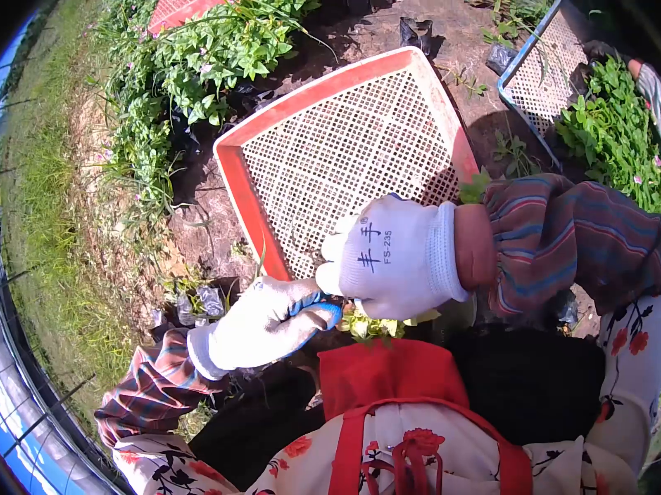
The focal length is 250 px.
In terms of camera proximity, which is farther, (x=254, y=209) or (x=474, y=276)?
(x=254, y=209)

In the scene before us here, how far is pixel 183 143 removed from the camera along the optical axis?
464 mm

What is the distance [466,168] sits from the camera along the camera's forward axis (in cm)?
35.8

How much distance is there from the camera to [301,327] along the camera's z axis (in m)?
0.199

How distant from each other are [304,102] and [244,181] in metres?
0.196

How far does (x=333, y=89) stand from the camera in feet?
1.262

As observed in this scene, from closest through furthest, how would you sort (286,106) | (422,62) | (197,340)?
(197,340) → (422,62) → (286,106)

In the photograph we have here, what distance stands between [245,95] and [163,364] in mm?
443

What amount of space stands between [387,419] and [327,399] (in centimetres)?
17.9

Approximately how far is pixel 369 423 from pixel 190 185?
0.586 metres

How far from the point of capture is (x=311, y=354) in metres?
0.526

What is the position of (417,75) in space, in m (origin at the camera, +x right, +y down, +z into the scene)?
(0.152, -0.309, 0.355)

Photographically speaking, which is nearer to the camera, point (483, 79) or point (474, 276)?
point (474, 276)

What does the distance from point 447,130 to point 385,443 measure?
0.457 metres

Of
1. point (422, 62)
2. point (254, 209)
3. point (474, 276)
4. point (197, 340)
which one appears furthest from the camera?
point (254, 209)

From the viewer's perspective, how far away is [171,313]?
612 millimetres

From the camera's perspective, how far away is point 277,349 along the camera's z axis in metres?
0.195

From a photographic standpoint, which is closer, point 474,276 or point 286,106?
point 474,276

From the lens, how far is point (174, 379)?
173 millimetres

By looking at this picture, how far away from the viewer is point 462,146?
34.4cm

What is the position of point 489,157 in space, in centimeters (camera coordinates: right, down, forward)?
(28.8, -16.8, 37.5)

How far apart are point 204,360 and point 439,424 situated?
0.696ft

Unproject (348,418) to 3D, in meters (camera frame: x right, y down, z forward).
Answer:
(0.019, 0.177, 0.219)
